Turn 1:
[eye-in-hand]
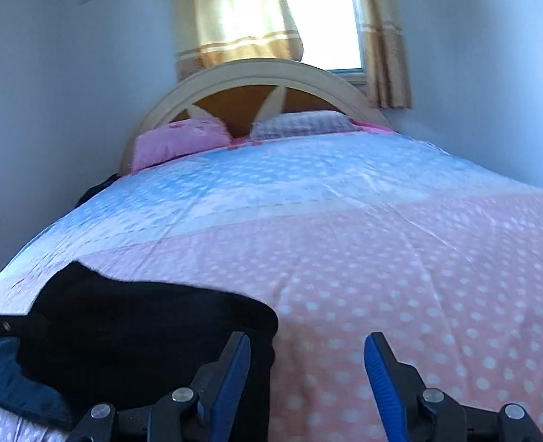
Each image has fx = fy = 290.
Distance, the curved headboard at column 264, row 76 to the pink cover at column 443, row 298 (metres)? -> 1.81m
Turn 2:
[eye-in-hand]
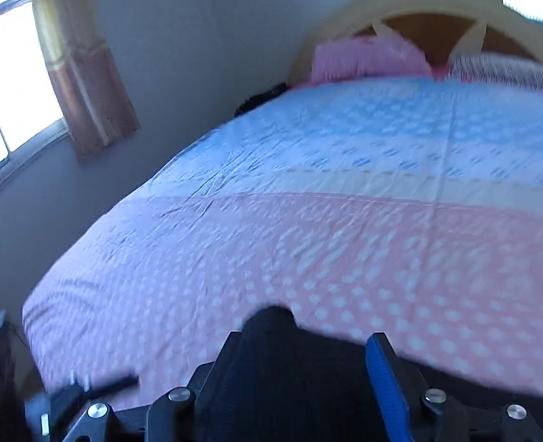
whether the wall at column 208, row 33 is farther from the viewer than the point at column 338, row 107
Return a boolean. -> True
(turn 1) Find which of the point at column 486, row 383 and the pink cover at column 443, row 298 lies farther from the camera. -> The pink cover at column 443, row 298
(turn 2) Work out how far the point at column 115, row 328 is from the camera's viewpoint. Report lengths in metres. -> 0.29m
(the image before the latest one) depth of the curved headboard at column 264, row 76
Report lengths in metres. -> 1.71m
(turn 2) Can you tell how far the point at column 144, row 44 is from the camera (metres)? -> 1.38m
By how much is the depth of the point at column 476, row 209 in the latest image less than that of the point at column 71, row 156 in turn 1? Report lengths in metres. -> 1.65m
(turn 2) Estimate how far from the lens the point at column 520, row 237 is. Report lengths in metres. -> 0.21m
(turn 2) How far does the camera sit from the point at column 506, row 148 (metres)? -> 0.37m
